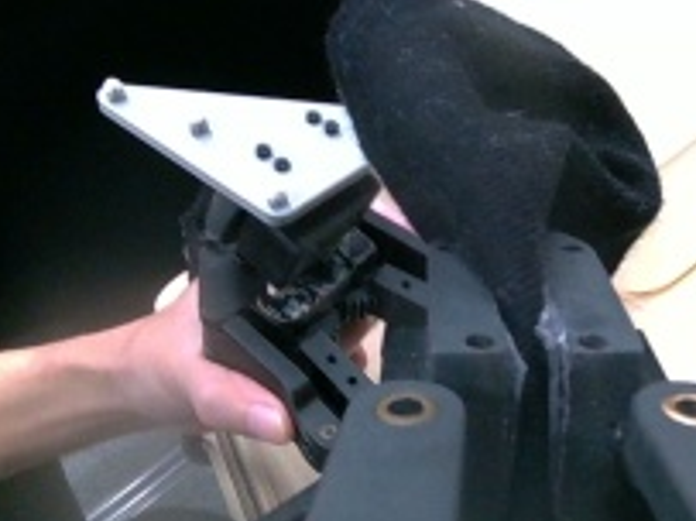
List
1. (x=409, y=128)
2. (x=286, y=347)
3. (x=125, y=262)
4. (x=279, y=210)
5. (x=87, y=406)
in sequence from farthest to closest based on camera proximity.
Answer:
(x=125, y=262), (x=87, y=406), (x=286, y=347), (x=279, y=210), (x=409, y=128)

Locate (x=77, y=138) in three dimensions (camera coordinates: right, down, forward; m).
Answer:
(-0.447, -0.205, 1.300)

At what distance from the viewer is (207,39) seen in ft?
4.316

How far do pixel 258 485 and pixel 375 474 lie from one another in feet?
1.121

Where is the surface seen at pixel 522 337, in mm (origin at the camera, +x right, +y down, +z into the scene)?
(21, 9, 86)

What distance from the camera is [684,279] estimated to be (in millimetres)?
353

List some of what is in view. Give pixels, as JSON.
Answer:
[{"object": "sock", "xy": [485, 125]}]

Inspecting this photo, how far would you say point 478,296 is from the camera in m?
0.090

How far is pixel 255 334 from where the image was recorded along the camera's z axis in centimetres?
24.4

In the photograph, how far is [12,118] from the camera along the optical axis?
1.245 m

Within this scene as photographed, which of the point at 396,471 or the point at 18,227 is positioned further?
the point at 18,227

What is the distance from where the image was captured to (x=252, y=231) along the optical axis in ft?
0.750

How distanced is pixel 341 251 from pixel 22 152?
45.47 inches

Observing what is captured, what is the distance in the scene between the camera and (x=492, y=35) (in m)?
0.112

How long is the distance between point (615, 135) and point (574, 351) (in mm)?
67

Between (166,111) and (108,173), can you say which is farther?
(108,173)

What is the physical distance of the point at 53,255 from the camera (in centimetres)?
136.4

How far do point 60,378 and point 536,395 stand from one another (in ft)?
1.038
